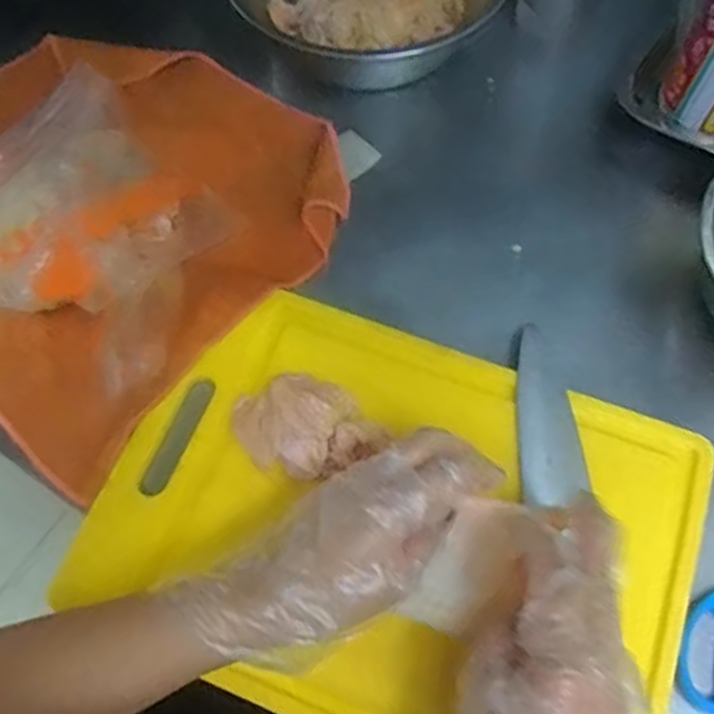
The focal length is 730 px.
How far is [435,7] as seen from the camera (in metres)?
0.619

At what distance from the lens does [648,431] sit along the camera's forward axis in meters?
0.468

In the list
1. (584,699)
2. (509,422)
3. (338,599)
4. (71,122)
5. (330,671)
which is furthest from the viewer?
(71,122)

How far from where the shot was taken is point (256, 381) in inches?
18.90

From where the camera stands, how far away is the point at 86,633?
0.333 meters

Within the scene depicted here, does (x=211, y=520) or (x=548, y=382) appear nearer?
(x=211, y=520)

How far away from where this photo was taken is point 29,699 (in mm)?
311

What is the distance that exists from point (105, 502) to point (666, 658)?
0.338 m

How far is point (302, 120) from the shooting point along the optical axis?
1.900ft

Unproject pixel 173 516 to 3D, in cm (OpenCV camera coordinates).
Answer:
(-11.2, 9.7, 44.1)

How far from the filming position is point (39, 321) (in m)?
0.502

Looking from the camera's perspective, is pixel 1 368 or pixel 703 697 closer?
pixel 703 697

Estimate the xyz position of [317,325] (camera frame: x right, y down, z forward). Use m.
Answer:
(-0.028, -0.021, 0.497)

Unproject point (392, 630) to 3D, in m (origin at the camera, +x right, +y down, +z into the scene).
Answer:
(0.020, 0.153, 0.408)

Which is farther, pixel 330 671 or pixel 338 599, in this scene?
pixel 330 671

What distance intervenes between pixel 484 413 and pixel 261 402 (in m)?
0.144

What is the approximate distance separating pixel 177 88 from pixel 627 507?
461 mm

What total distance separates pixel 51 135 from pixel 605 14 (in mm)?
458

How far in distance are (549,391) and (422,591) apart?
0.163 meters

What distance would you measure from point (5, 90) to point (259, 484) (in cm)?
39.7

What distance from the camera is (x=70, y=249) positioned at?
0.420 meters

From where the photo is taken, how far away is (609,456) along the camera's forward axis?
46.3 cm

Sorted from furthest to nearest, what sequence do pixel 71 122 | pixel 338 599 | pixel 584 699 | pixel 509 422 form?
pixel 71 122, pixel 509 422, pixel 338 599, pixel 584 699
